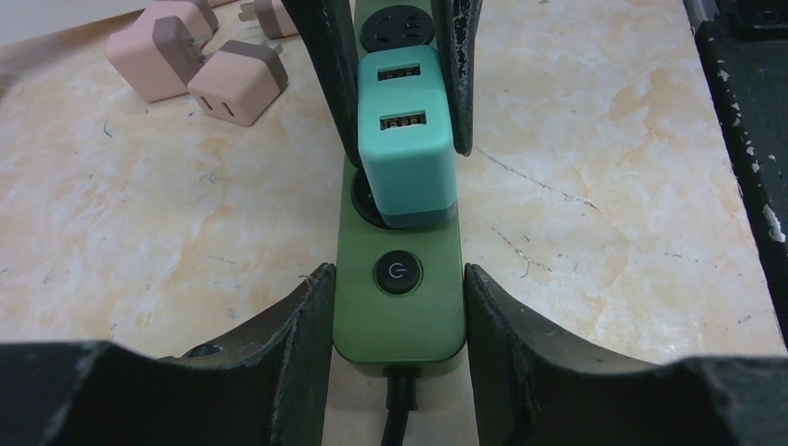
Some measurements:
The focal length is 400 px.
Drawing a vertical divider line midway between the green power strip and the pink USB plug seen at (239,83), which side of it is the green power strip on, left or right? Answer: right
When handing tools across in bottom-to-top image order, which of the pink USB plug seen at (239,83) or the green power strip passes over first? Answer: the green power strip
After turning this image 90 degrees to the left, is the pink USB plug seen at (239,83) in the bottom or top half? Answer: bottom
Would it be correct to say the green power strip sits farther from the lens than the pink USB plug seen at (239,83)? Answer: no
If a portrait-mode effect kept the foreground crisp and blurred the background, which of the pink USB plug seen at (239,83) or the green power strip would end up blurrier? Answer: the pink USB plug
